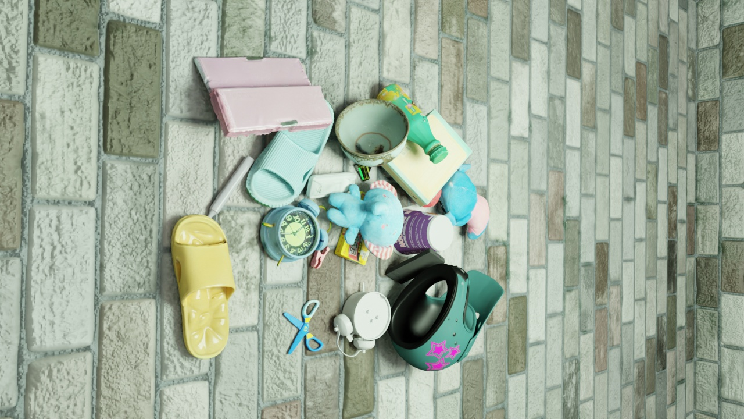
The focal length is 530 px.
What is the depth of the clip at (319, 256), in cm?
114.1
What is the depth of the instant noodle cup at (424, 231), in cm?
126.3
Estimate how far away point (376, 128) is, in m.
1.12
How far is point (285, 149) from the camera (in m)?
1.04
